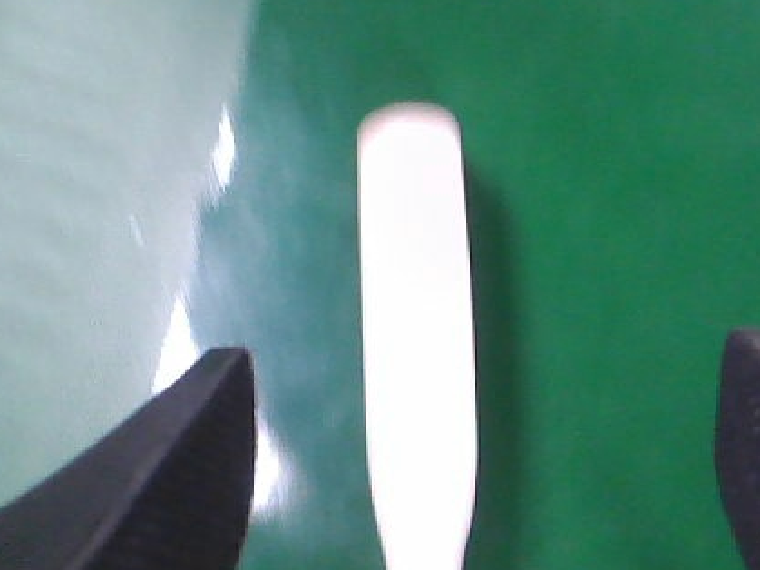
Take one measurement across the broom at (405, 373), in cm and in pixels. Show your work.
True size ≈ 3.9 cm
Edges: (364, 375), (476, 371)
Size in pixels = √((476 − 364)² + (375 − 371)²) = 112 px
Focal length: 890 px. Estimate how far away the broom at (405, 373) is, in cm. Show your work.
Depth = focal length × true size ÷ size in pixels = 890 × 3.9 ÷ 112 = 31.0 cm
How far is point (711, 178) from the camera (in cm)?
39.1
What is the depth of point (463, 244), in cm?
32.6
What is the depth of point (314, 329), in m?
0.368
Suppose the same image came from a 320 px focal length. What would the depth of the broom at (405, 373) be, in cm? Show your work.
Depth = focal length × true size ÷ size in pixels = 320 × 3.9 ÷ 112 = 11.1 cm
